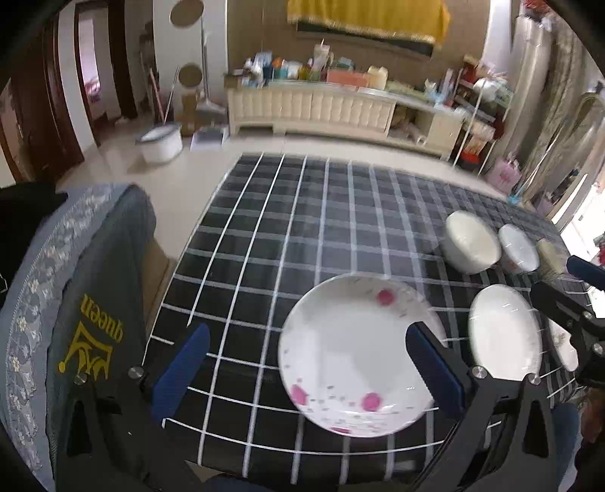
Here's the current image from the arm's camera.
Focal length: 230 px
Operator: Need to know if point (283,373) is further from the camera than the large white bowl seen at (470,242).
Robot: no
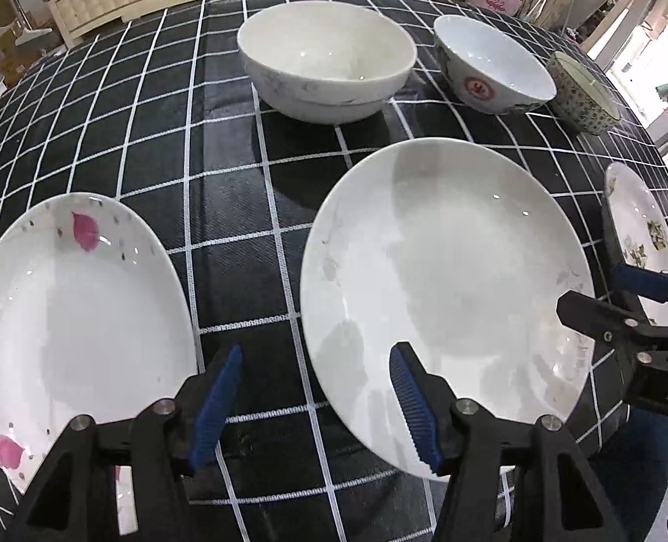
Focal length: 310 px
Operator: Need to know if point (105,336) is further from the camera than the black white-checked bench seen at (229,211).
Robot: no
